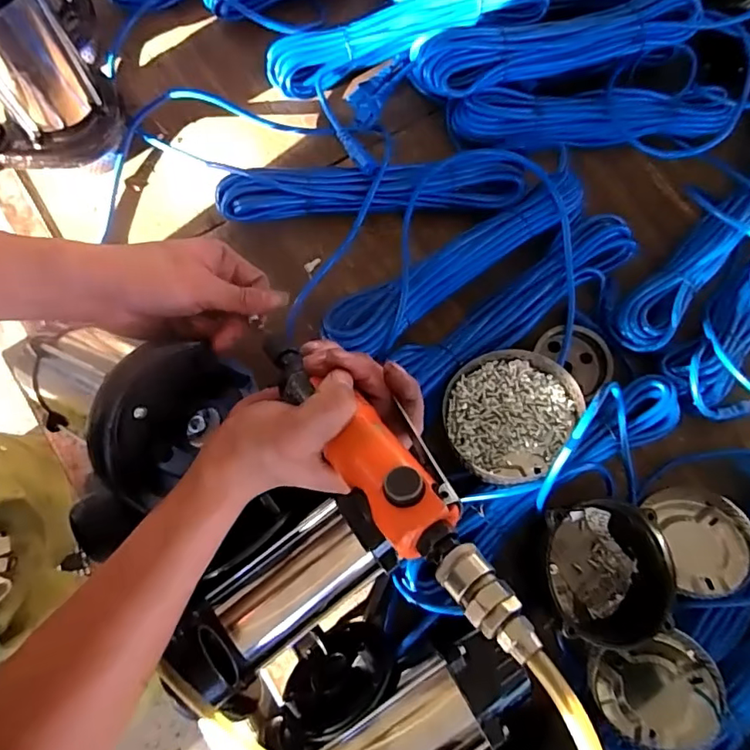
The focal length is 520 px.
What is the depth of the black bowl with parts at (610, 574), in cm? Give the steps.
Edge pixels: (609, 501), (609, 647)
Actual size ~ 14.0 cm
Size in the image = 647 - 501 = 146 px
Distance = focal length * actual size / size in the image = 520 * 14.0 / 146 = 49.9 cm
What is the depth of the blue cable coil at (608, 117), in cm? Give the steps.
Edge pixels: (447, 119), (732, 117)
Actual size ~ 34.3 cm
Size in the image = sqrt((732 - 447)**2 + (119 - 117)**2) = 285 px
Distance = focal length * actual size / size in the image = 520 * 34.3 / 285 = 62.6 cm
